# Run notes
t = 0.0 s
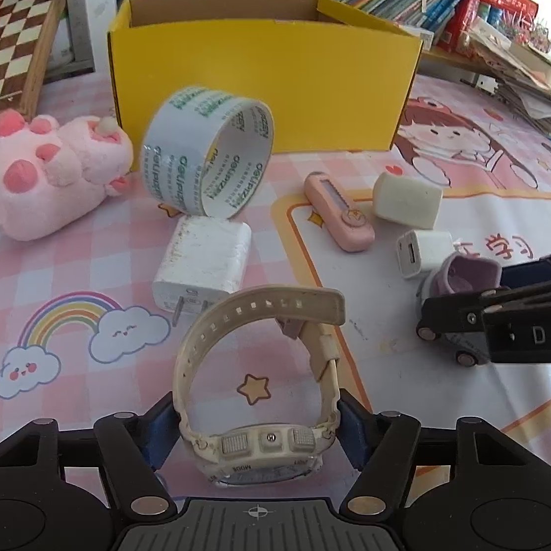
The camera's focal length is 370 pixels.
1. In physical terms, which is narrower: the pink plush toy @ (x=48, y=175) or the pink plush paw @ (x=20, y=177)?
The pink plush paw.
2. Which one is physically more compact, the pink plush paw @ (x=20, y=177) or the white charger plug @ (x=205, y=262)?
The pink plush paw.
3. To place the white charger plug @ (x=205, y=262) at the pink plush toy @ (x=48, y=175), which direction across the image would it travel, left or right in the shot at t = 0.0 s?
Left.
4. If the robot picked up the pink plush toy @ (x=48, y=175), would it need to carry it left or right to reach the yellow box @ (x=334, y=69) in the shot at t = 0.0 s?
Right.
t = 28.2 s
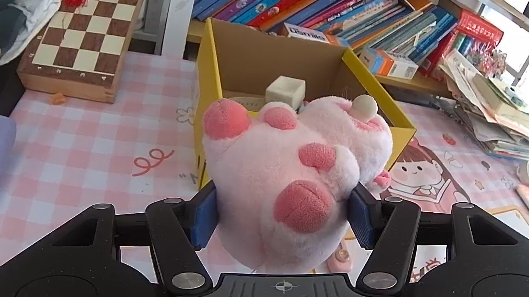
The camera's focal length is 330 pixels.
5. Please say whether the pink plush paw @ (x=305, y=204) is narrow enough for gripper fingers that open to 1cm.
No.
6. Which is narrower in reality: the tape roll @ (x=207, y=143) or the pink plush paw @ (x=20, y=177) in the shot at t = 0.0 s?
The pink plush paw.
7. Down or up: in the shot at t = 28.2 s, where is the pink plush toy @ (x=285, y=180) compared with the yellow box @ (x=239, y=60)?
Down.
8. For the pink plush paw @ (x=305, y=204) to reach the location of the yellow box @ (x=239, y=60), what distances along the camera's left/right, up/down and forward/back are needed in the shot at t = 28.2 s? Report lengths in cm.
Left: 8cm / up: 11cm / forward: 38cm.
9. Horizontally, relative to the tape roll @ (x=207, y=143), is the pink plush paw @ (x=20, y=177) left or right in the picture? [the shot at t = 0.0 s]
Left.
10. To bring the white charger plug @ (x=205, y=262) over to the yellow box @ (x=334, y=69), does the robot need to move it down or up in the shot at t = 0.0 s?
Up.
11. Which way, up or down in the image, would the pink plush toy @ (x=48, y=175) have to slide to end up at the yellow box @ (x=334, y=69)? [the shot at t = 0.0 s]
Up.
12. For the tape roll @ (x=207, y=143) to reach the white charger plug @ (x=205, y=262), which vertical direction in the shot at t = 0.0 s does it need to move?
Down.
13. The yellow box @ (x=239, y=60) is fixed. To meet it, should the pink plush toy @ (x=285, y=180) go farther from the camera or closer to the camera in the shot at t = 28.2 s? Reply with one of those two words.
Farther.
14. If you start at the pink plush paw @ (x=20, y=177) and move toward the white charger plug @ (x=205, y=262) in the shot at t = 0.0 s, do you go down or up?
Down.
